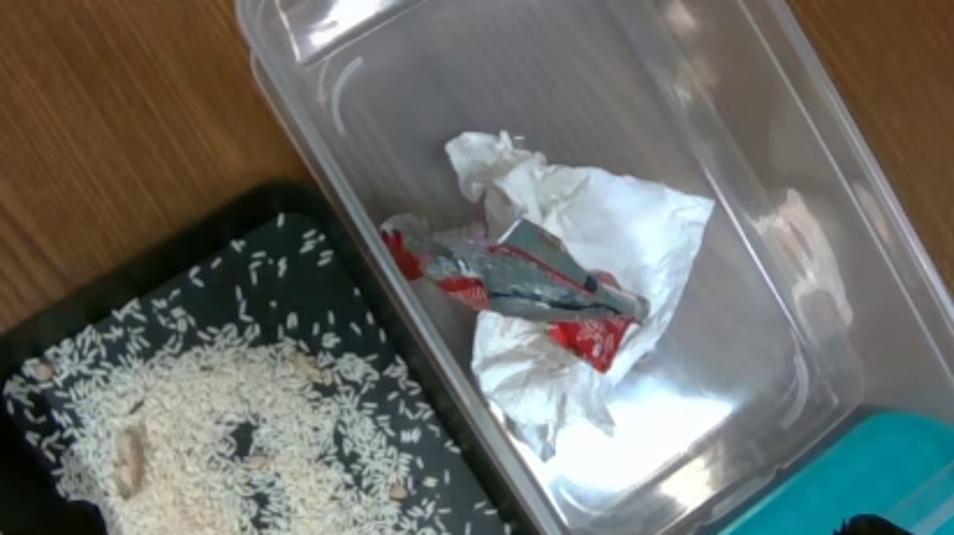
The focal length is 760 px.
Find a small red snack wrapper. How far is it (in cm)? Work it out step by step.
Location: (515, 276)
Edge pixels: (494, 312), (536, 224)
Size in pixels = sqrt((536 - 494)^2 + (312 - 224)^2) = 98 px
Actual size: about 3.9 cm
Distance = focal length * actual size / size in pixels = 760 * 3.9 / 98 = 30.2 cm
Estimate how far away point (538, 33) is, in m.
0.39
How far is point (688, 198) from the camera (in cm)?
36.5
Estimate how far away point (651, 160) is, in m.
0.39
